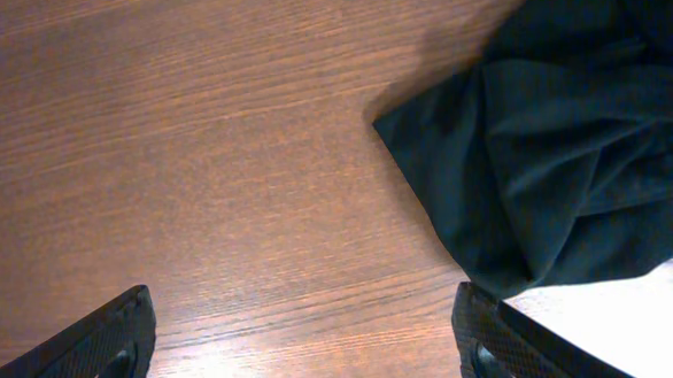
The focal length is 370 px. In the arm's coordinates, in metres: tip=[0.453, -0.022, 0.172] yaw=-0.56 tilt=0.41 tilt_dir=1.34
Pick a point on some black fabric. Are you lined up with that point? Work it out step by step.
Black fabric: pixel (531, 144)
Going straight down, the gripper lands at: (339, 202)
Error right in the image ≈ 0.116 m
Error up in the image ≈ 0.043 m
Image right, in the arm's axes = (cos(yaw), sin(yaw)) = (cos(-0.56), sin(-0.56)) = (0.847, -0.531)
Image up, in the arm's axes = (-sin(yaw), cos(yaw)) = (0.531, 0.847)
Move = error right × image right + error up × image up = 0.116 × (0.847, -0.531) + 0.043 × (0.531, 0.847) = (0.121, -0.025) m
Goal = tip + move = (0.453, -0.022) + (0.121, -0.025) = (0.574, -0.047) m
Distance to move = √(0.121² + (-0.025)²) = 0.124 m
Lined up (within 0.02 m)? 0.124 ≥ 0.02, so no
